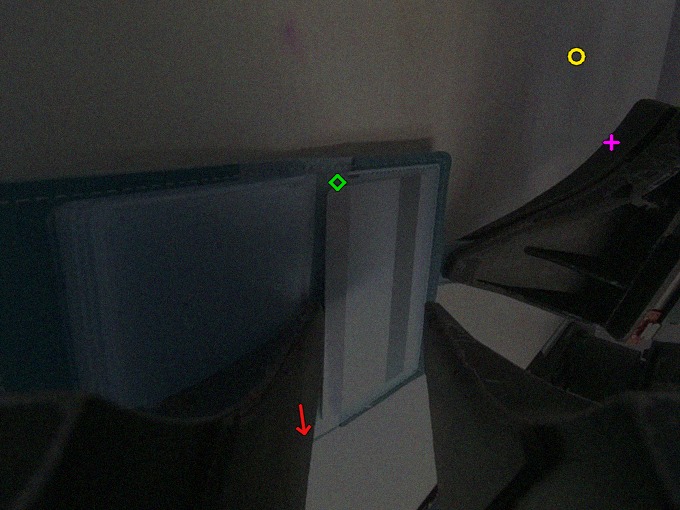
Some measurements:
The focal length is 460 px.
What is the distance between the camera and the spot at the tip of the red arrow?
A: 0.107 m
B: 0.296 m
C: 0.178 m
A: 0.107 m
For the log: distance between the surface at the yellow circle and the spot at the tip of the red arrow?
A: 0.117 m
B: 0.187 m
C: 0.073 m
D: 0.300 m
D: 0.300 m
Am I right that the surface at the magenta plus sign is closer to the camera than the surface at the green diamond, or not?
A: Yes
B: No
B: No
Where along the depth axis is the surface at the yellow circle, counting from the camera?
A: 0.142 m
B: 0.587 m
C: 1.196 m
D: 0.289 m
D: 0.289 m
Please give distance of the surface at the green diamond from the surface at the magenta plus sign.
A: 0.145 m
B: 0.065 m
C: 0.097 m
A: 0.145 m
